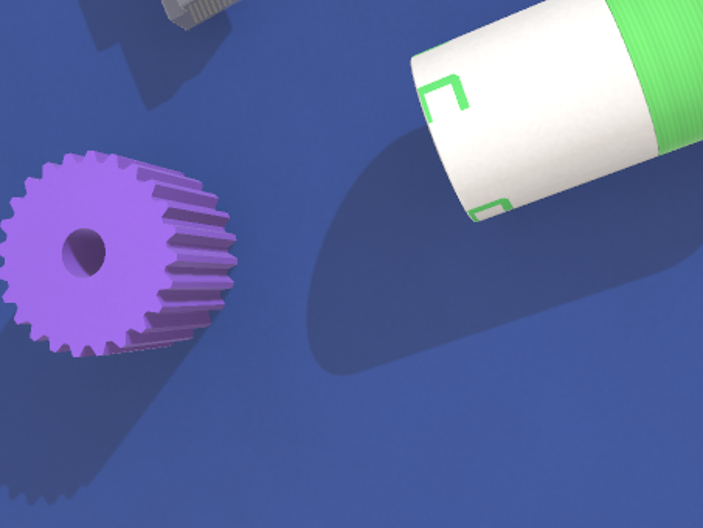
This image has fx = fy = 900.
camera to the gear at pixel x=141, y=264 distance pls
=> About 0.134 m.
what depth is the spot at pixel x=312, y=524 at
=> Roughly 0.150 m.
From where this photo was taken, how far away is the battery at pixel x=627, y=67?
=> Its depth is about 0.113 m.
